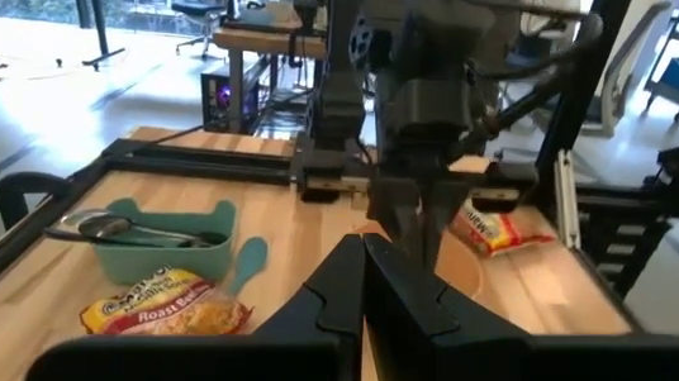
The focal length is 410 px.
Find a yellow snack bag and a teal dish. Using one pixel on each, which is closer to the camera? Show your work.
Yellow snack bag: pixel (172, 304), depth ≈ 37.8 cm
Teal dish: pixel (131, 263), depth ≈ 44.4 cm
Depths: 37.8 < 44.4
Closer to the camera: yellow snack bag
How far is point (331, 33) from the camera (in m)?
0.58
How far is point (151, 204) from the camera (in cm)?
60.7
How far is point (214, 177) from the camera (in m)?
0.69
